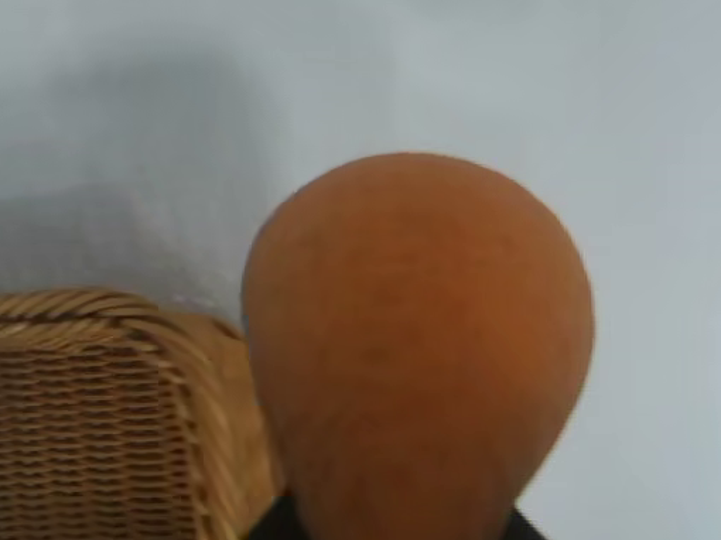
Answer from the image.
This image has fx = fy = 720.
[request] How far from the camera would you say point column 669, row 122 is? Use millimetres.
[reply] Close to 262 millimetres.
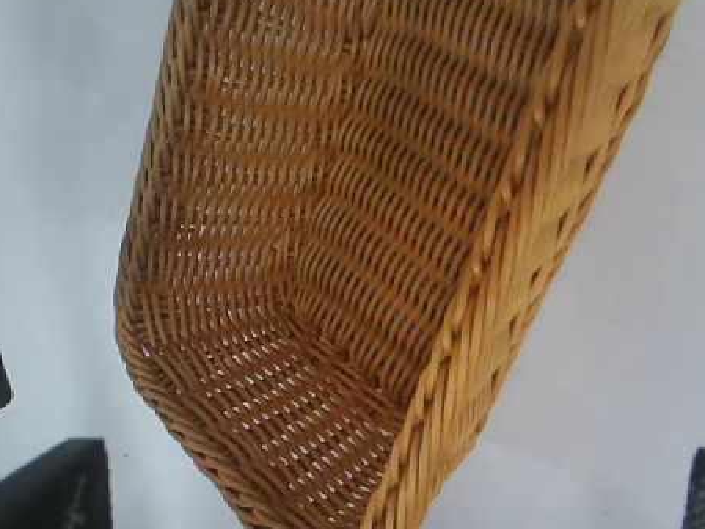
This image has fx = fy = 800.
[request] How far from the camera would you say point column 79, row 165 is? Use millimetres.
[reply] Close to 560 millimetres.
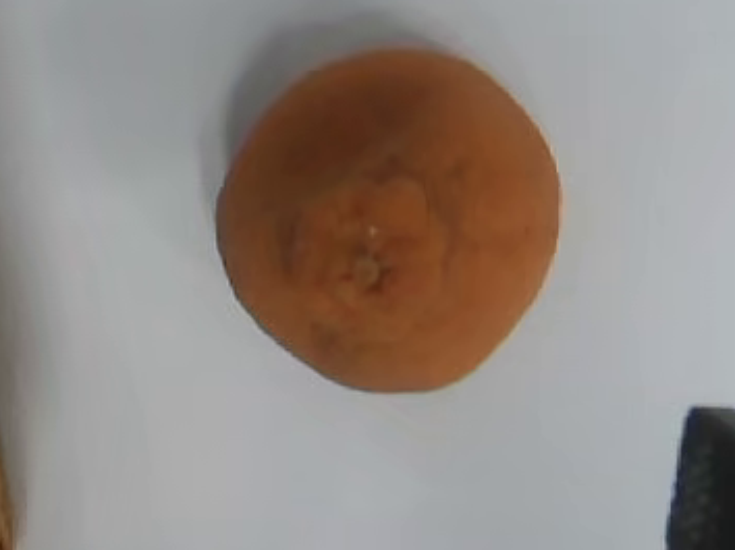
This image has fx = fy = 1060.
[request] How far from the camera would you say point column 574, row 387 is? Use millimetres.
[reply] Close to 289 millimetres.
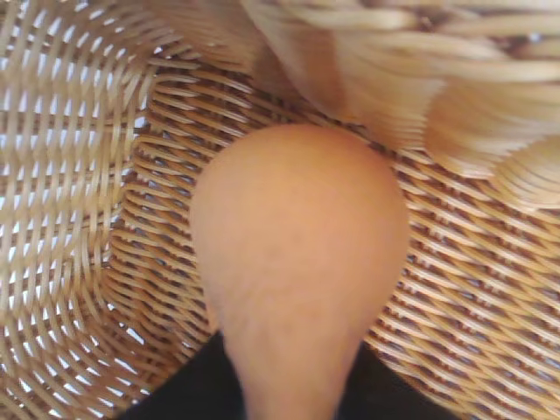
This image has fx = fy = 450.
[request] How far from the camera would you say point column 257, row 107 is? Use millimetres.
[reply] Close to 168 millimetres.
